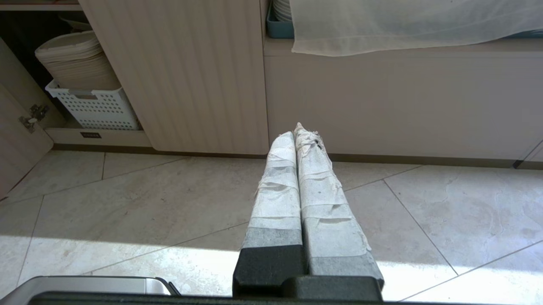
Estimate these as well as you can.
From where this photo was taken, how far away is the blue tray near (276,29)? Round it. 0.69 m.
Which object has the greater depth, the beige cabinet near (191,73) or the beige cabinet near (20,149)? The beige cabinet near (20,149).
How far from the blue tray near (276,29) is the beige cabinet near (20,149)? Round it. 0.91 m.
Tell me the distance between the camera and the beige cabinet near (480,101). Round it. 0.73 m.
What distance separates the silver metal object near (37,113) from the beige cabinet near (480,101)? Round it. 1.38 m.
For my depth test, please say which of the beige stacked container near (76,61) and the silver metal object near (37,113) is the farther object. The silver metal object.
